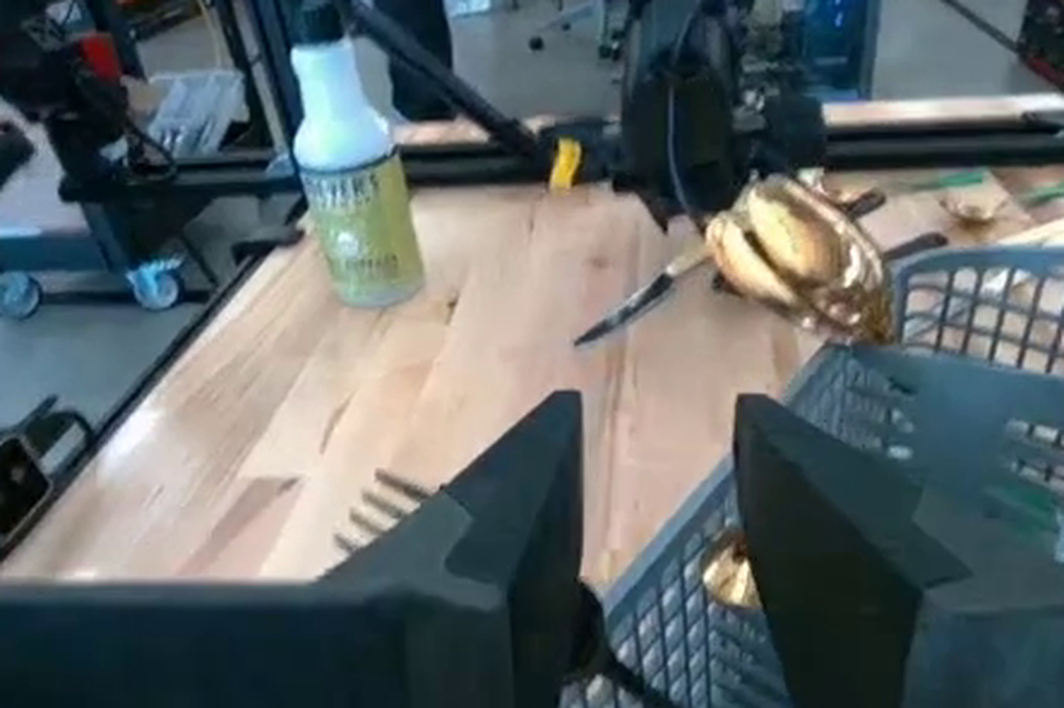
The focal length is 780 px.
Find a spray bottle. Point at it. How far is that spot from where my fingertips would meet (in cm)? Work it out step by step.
Where the fingertips would meet: pixel (665, 422), depth ≈ 10.9 cm
Spray bottle: pixel (344, 150), depth ≈ 51.5 cm
Ahead = object depth - fingertip depth = 51.5 - 10.9 = 40.6 cm
Right of the fingertips ≈ -17.2 cm
Down from the fingertips ≈ -11.1 cm
Straight-line distance = √(ahead² + right² + down²) = √(40.6² + (-17.2)² + (-11.1)²) = 45.5 cm
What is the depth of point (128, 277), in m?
1.903
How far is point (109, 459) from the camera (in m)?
0.453
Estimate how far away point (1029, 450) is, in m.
0.261
